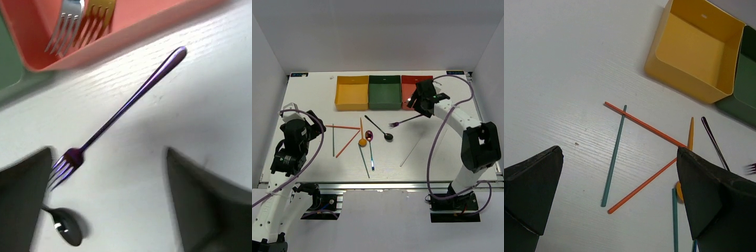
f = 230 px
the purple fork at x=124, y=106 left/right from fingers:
Right 1.1 cm
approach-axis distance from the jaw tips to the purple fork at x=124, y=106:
8.9 cm
